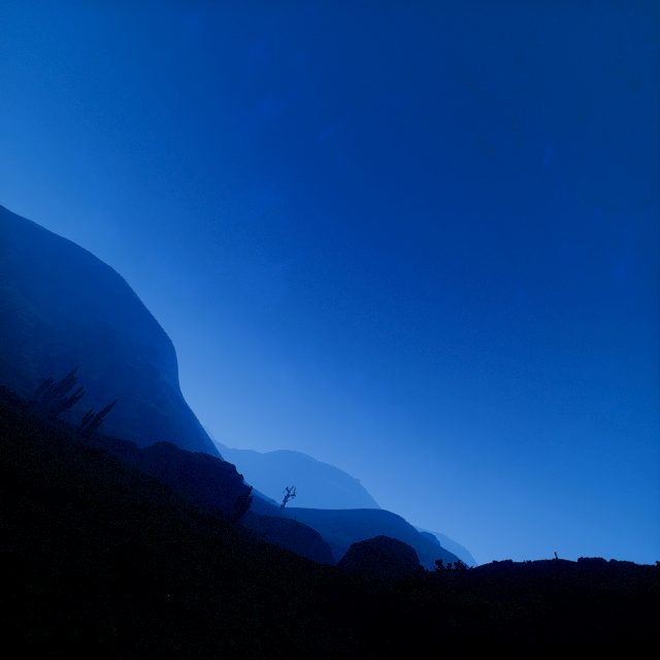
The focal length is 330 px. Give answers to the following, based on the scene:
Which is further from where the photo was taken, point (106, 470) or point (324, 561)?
point (324, 561)

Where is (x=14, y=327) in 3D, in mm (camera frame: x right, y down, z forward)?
(-60115, -492, 62969)

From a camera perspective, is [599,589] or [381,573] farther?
[381,573]

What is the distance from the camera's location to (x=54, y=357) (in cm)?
6512

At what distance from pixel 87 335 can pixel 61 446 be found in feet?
256

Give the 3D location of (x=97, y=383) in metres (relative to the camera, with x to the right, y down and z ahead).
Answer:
(-47.65, 10.88, 67.62)

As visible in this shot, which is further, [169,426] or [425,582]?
[169,426]

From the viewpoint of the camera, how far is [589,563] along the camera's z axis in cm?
1114

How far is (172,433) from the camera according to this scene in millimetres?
73625

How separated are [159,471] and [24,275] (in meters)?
76.0

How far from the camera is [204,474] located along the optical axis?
123ft

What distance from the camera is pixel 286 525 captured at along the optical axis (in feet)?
151

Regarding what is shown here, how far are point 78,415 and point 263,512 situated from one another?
1620 inches

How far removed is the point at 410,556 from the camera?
2511 centimetres

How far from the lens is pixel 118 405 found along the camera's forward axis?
66812mm

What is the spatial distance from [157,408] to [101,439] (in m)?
43.6

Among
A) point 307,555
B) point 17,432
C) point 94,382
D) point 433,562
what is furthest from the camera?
point 433,562

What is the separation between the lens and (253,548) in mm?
12242

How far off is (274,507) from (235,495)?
3774 cm

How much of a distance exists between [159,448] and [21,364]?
3626cm

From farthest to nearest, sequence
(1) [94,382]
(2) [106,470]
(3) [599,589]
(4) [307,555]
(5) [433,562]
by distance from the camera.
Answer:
(5) [433,562] > (1) [94,382] > (4) [307,555] > (2) [106,470] > (3) [599,589]

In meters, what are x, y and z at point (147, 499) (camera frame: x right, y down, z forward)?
(-6.62, 6.17, 12.00)

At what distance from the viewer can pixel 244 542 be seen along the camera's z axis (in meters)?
12.8
